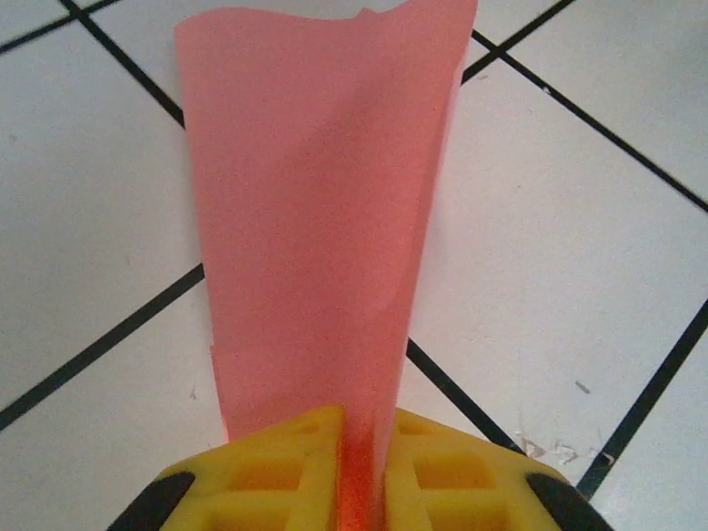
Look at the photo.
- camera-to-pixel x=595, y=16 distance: 165 millimetres
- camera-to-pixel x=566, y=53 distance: 156 millimetres
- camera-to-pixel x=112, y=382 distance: 99 millimetres
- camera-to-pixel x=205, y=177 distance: 121 millimetres
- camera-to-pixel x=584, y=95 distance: 148 millimetres
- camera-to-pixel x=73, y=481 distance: 91 millimetres
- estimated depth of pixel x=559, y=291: 118 millimetres
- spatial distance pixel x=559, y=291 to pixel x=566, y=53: 94 millimetres
